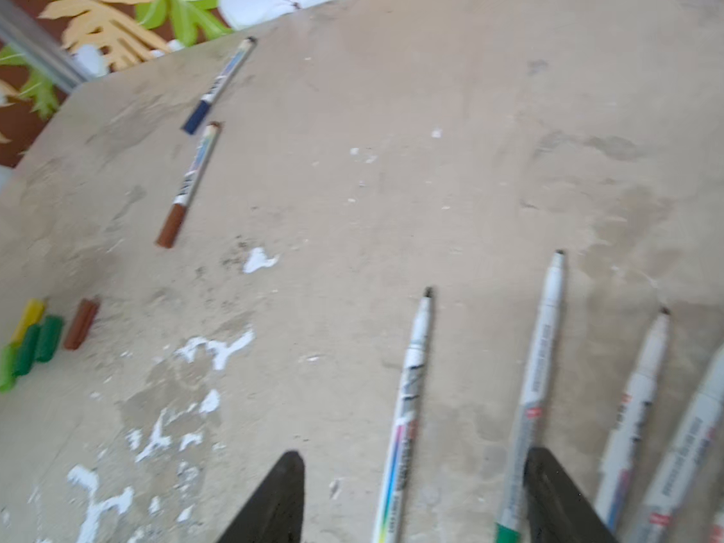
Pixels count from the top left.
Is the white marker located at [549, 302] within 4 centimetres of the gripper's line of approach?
No
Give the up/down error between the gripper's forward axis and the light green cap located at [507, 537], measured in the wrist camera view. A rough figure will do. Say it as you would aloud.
Down ten centimetres
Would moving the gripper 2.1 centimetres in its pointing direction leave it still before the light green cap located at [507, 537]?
Yes
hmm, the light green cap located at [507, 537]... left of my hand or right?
Right
